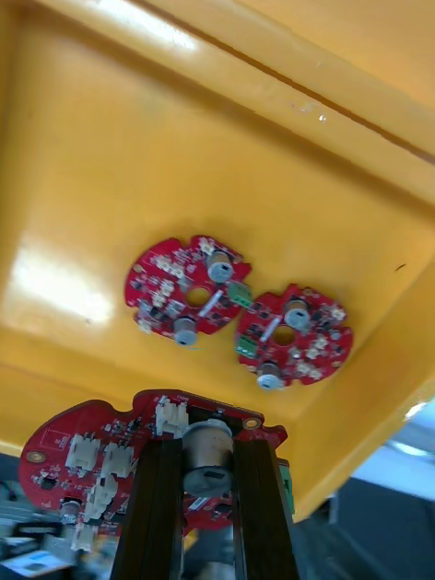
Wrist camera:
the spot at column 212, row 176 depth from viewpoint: 231 mm
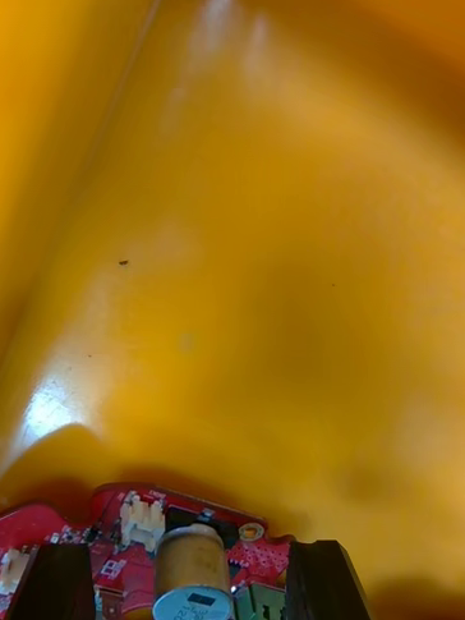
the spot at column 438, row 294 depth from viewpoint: 98 mm
